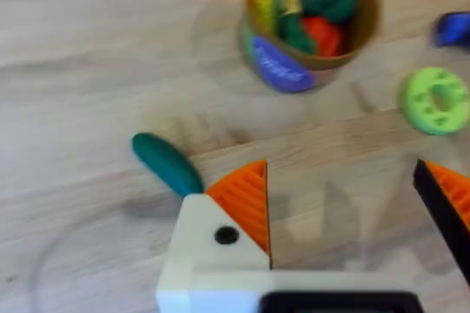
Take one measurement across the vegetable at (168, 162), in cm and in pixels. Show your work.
Real size ≈ 3.3 cm
Opposite edges: (156, 176), (179, 151)
Size in pixels = sqrt((179 - 156)^2 + (176 - 151)^2) = 34 px
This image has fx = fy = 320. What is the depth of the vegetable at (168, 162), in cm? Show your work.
Depth = focal length * real size / size in pixels = 320 * 3.3 / 34 = 31.1 cm
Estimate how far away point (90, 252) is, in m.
0.305
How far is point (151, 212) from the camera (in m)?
0.323
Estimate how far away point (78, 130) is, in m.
0.325
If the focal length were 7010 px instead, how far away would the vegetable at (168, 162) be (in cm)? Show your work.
Depth = focal length * real size / size in pixels = 7010 * 3.3 / 34 = 680.4 cm
